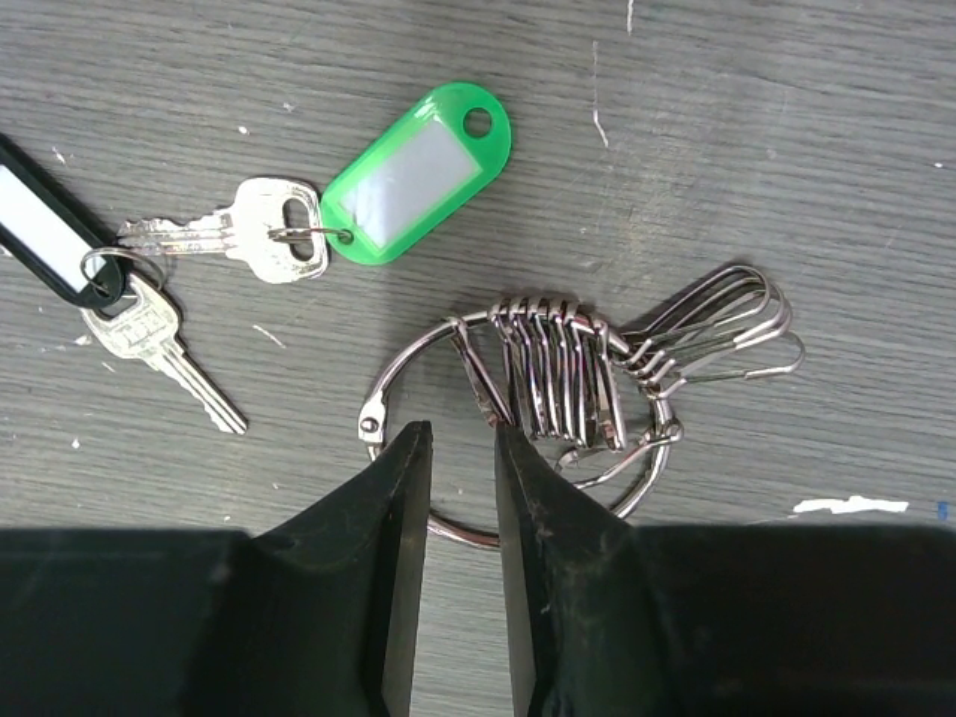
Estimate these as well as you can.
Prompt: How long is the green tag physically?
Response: about 48 mm

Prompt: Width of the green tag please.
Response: about 22 mm

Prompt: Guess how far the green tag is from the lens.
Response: about 126 mm

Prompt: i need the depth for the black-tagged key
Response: about 138 mm

